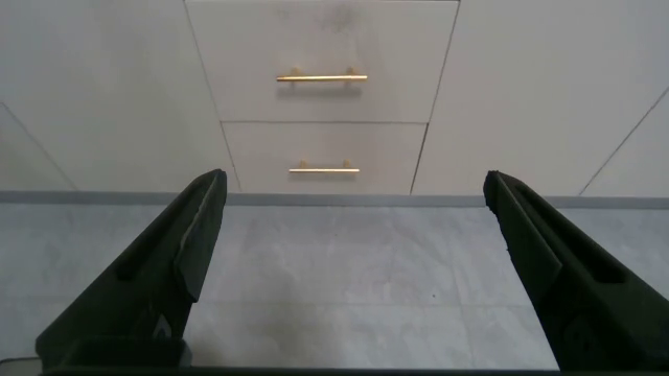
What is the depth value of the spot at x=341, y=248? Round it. 0.82 m
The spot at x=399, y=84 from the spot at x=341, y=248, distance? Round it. 0.41 m
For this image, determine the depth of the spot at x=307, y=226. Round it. 0.86 m
